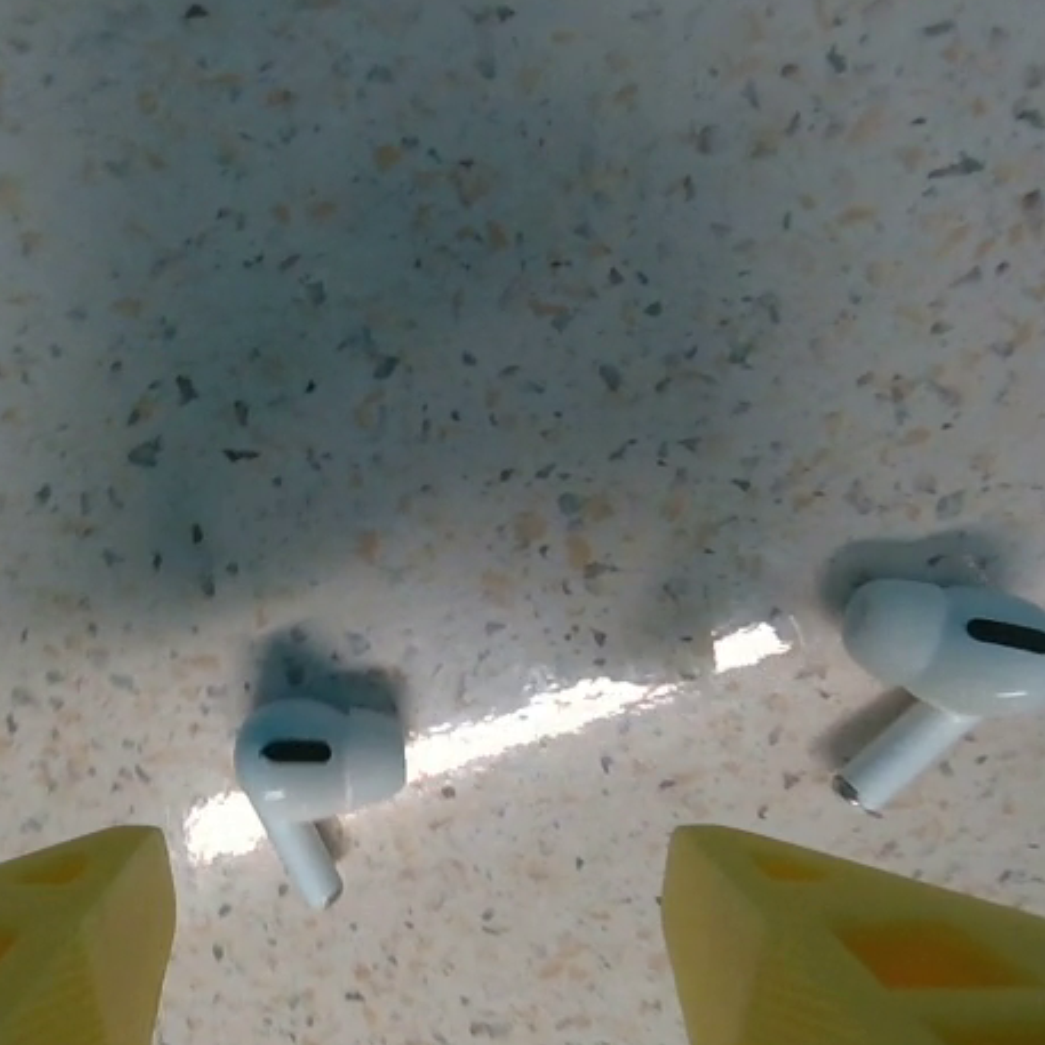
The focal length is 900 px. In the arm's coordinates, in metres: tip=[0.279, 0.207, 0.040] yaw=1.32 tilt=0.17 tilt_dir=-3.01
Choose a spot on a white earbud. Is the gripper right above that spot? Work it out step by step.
White earbud: at (312, 760)
Going straight down, the gripper lands at: (429, 732)
Offset right in the image ≈ -0.014 m
Offset up in the image ≈ 0.003 m
Image right, in the arm's axes = (cos(yaw), sin(yaw)) = (cos(1.32), sin(1.32)) = (0.248, 0.969)
Image up, in the arm's axes = (-sin(yaw), cos(yaw)) = (-0.969, 0.248)
Move = offset right × image right + offset up × image up = -0.014 × (0.248, 0.969) + 0.003 × (-0.969, 0.248) = (-0.006, -0.013) m
New position = tip + move = (0.279, 0.207) + (-0.006, -0.013) = (0.273, 0.194) m
Distance to move = √((-0.006)² + (-0.013)²) = 0.014 m
Lined up (within 0.02 m)? 0.014 < 0.02, so yes
